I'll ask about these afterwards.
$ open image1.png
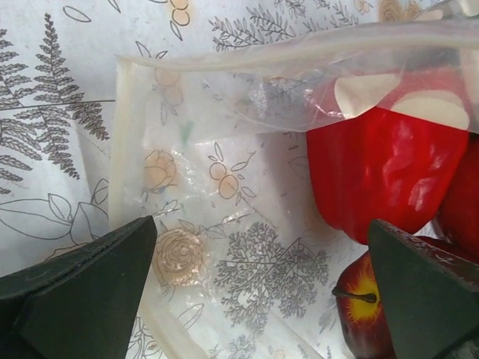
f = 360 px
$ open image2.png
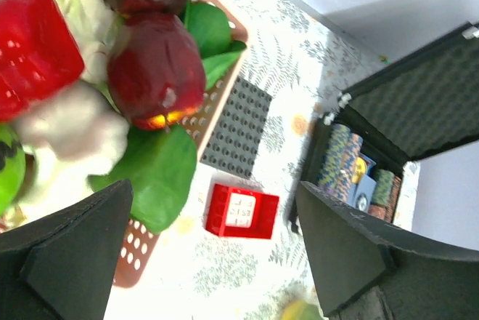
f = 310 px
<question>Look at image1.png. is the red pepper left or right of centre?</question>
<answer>Right</answer>
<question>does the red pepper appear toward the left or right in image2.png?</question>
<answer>Left</answer>
